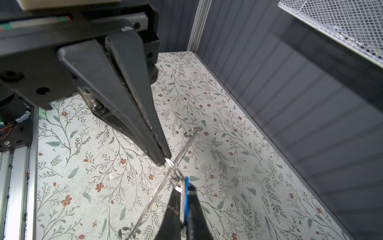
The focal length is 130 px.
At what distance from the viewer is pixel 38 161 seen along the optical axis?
1.076 feet

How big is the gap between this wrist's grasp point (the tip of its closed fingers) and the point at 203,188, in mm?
327

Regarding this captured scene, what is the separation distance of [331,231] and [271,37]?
0.61 m

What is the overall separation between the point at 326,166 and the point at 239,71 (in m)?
0.45

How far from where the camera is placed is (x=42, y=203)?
287 millimetres

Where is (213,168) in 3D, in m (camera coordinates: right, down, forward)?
(0.093, 0.153, 0.427)

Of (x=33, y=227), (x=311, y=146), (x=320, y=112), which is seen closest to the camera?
(x=33, y=227)

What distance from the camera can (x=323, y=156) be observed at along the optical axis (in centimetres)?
44.2

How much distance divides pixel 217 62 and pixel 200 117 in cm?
37.1

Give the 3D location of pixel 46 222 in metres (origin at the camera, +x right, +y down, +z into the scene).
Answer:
(-0.281, 0.201, 0.273)

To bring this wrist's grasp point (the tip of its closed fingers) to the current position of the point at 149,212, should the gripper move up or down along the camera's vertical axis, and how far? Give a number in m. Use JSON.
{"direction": "down", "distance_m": 0.165}

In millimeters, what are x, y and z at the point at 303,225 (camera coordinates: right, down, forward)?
(346, 297, 391)

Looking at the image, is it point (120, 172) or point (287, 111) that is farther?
point (287, 111)

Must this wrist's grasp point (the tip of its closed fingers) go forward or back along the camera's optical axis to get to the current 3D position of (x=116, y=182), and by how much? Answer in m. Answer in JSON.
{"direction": "forward", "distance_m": 0.248}

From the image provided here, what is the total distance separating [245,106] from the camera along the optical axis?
0.65 m

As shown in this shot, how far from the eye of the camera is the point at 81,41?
2.88 inches

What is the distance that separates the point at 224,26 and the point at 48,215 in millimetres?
853

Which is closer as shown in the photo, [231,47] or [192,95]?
[192,95]

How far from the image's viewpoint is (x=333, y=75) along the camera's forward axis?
38.0 centimetres

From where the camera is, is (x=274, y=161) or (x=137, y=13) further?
(x=274, y=161)

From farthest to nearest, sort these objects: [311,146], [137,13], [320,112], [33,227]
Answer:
[311,146] > [320,112] > [33,227] > [137,13]

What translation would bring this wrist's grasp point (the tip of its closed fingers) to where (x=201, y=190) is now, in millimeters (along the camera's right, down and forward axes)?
(50, 145, 285)

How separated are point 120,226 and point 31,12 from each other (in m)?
0.36

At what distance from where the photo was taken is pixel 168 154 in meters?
0.09

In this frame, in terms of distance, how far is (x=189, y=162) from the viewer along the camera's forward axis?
41.9 centimetres

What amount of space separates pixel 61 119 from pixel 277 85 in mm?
741

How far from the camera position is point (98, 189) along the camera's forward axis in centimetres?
32.4
